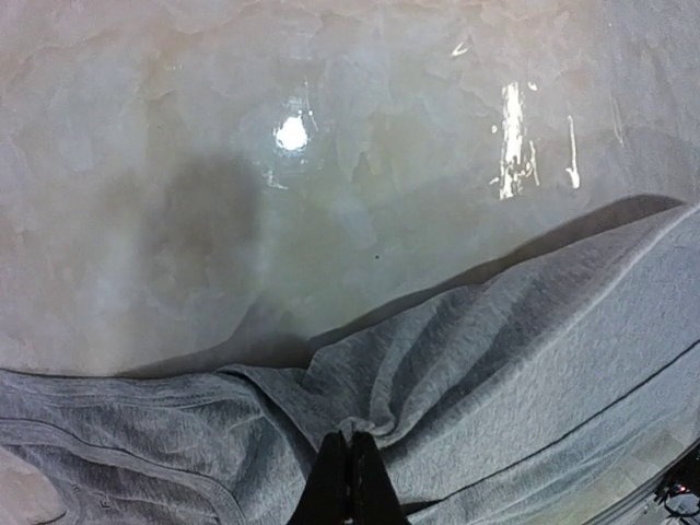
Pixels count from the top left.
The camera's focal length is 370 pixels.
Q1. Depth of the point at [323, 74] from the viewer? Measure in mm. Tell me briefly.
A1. The point at [323, 74] is at a depth of 146 mm.

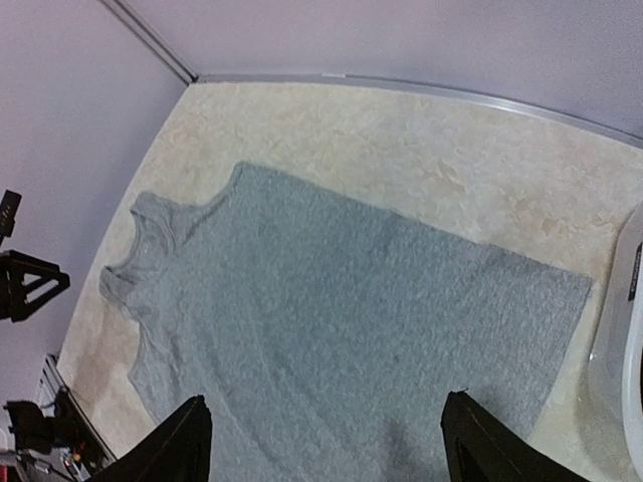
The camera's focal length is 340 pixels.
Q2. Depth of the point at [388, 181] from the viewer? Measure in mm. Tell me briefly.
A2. The point at [388, 181] is at a depth of 403 mm.

